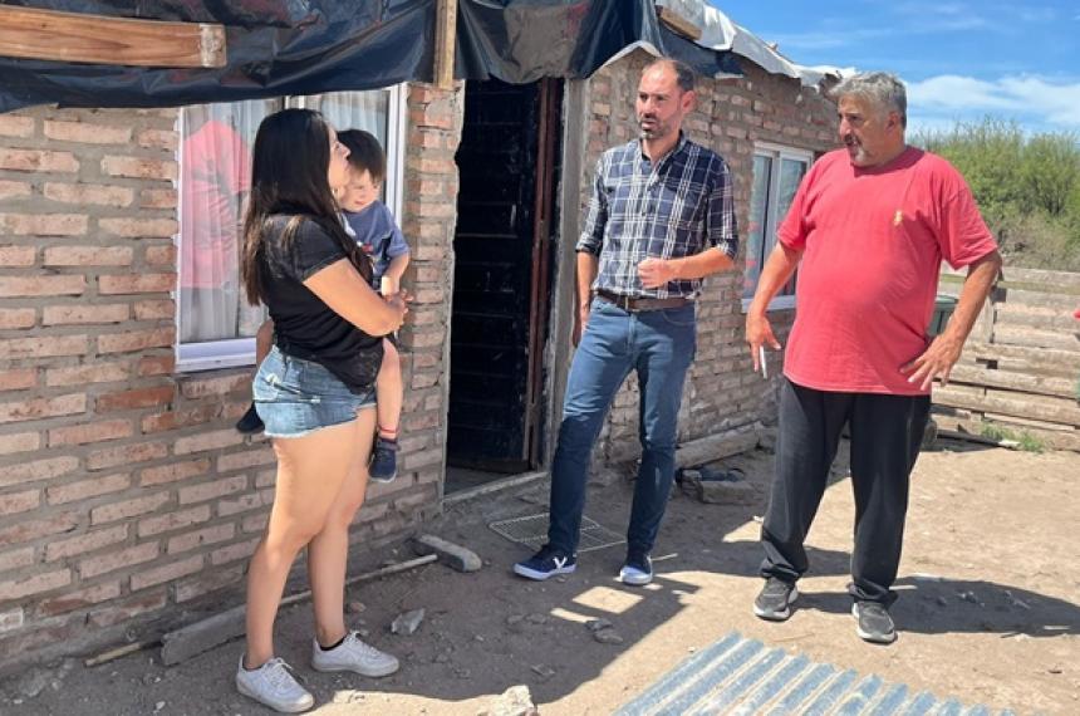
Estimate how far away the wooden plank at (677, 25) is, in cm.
596.5
